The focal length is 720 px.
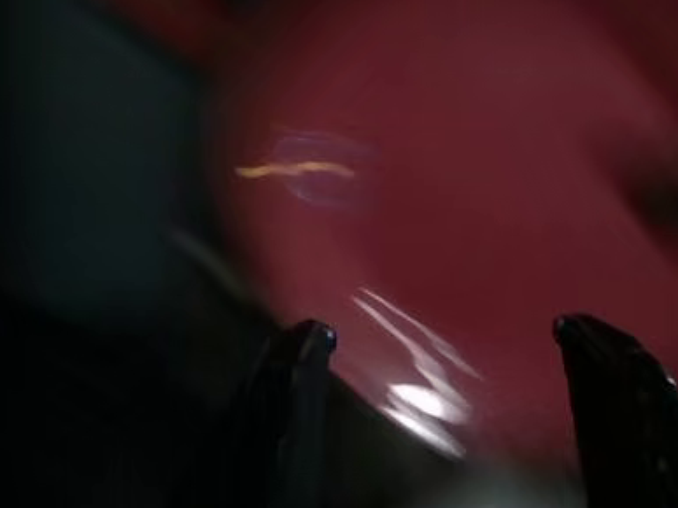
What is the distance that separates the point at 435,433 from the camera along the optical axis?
0.269m

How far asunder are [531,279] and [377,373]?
65mm

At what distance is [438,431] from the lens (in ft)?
0.876

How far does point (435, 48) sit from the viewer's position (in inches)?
9.64

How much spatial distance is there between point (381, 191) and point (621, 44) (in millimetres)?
102

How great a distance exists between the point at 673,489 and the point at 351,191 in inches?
7.19

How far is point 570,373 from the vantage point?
0.342 ft

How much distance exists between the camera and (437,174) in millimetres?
258

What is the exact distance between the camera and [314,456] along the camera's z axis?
0.088m

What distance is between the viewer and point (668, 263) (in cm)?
24.6

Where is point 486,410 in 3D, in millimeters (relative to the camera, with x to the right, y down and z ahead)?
(52, 55, 251)

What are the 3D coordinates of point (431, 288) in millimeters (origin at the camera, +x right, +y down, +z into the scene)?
(34, 12, 254)

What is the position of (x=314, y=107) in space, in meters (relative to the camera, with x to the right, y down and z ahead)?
(-0.008, -0.052, 0.249)

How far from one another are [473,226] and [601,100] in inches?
2.59

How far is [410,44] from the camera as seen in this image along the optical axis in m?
0.244

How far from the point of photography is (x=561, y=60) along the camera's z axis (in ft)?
0.798

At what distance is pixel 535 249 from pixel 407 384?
0.068 metres

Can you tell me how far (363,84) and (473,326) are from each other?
9.3 centimetres
